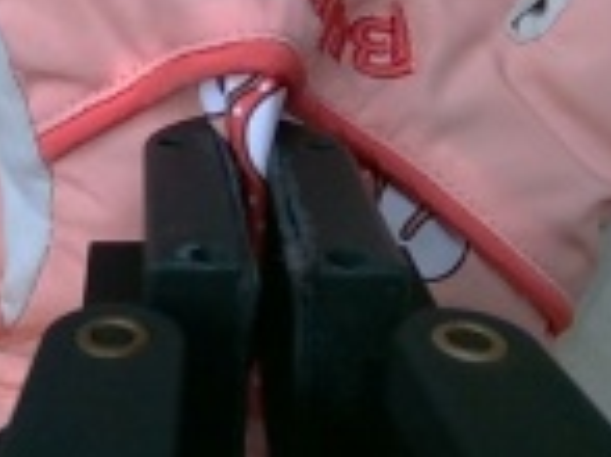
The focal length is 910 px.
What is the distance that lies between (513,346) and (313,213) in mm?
21

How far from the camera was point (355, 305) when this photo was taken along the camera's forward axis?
7.6cm

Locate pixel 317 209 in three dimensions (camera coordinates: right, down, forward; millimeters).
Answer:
(1, -2, 86)

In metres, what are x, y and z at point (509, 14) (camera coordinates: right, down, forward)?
(0.027, -0.029, 0.124)

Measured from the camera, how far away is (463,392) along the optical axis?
0.067 meters

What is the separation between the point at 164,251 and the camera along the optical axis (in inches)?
3.06

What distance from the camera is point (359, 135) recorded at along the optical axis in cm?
11.5

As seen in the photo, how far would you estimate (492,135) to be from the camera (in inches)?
4.65

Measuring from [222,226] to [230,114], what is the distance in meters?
0.025

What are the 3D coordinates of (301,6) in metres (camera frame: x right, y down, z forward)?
(-0.001, -0.026, 0.107)

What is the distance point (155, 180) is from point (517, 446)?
0.043 metres

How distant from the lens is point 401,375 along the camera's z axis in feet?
0.232

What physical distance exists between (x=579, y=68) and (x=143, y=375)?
0.254 feet

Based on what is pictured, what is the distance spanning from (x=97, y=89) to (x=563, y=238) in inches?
2.36

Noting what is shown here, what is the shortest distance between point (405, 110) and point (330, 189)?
0.105 feet

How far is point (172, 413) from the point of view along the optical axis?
6.3 cm

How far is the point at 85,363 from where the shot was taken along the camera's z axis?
0.067 metres

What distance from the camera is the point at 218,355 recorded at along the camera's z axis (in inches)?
3.10
